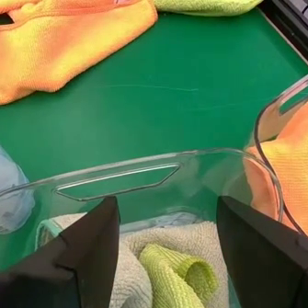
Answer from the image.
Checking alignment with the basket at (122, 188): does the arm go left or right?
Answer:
Left.
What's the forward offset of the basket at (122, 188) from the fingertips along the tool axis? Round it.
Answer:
15 cm.
